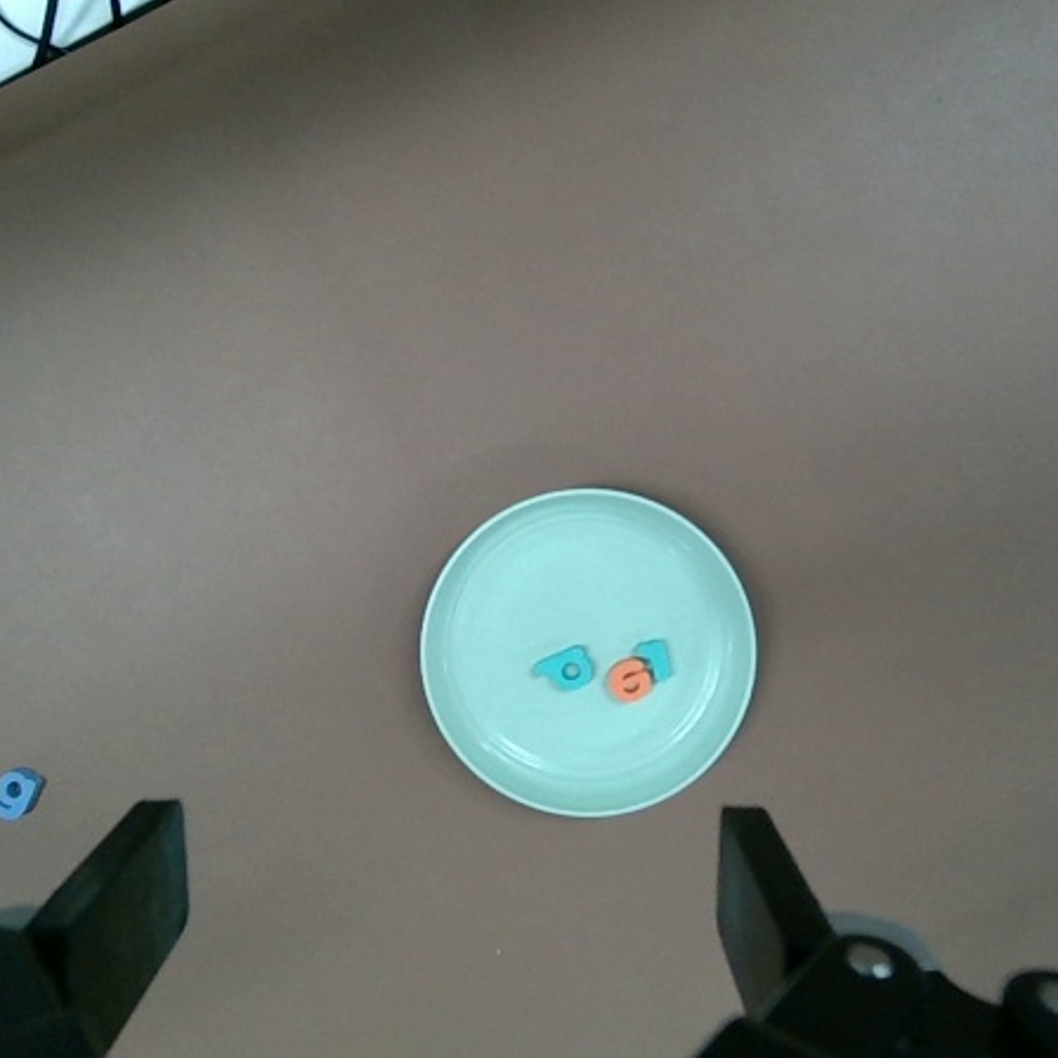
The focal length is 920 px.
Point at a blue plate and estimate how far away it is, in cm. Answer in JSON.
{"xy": [591, 631], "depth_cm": 56.3}
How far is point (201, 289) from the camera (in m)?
0.562
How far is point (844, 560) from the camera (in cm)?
55.7
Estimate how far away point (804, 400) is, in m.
0.551
